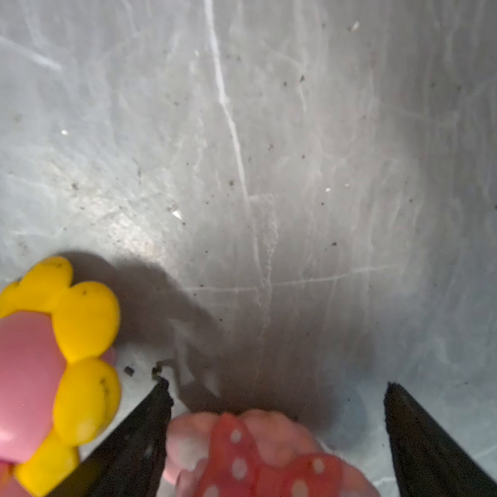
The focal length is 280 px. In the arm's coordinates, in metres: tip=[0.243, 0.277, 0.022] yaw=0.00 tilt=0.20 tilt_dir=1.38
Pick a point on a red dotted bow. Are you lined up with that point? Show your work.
Red dotted bow: at (251, 448)
Where the gripper would land: (275, 399)
Gap right in the image ≈ -0.007 m
Gap up in the image ≈ -0.001 m
Image right, in the arm's axes = (cos(yaw), sin(yaw)) = (cos(0.00), sin(0.00)) = (1.000, 0.000)
Image up, in the arm's axes = (-sin(yaw), cos(yaw)) = (0.000, 1.000)
Move = gap right * image right + gap up * image up = -0.007 * (1.000, 0.000) + (-0.001) * (0.000, 1.000) = (-0.007, -0.001) m
New position = tip + move = (0.243, 0.277) + (-0.007, -0.001) = (0.236, 0.276) m
Length of the move = sqrt((-0.007)^2 + (-0.001)^2) = 0.007 m
Lined up (within 0.02 m)? 0.007 < 0.02, so yes
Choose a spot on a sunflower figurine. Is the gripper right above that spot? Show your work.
Sunflower figurine: at (79, 318)
Where the gripper would land: (275, 399)
Gap right in the image ≈ -0.052 m
Gap up in the image ≈ 0.035 m
Image right, in the arm's axes = (cos(yaw), sin(yaw)) = (cos(0.00), sin(0.00)) = (1.000, 0.000)
Image up, in the arm's axes = (-sin(yaw), cos(yaw)) = (0.000, 1.000)
Move = gap right * image right + gap up * image up = -0.052 * (1.000, 0.000) + 0.035 * (0.000, 1.000) = (-0.052, 0.035) m
New position = tip + move = (0.243, 0.277) + (-0.052, 0.035) = (0.191, 0.312) m
Length of the move = sqrt((-0.052)^2 + 0.035^2) = 0.063 m
Lined up (within 0.02 m)? 0.063 >= 0.02, so no
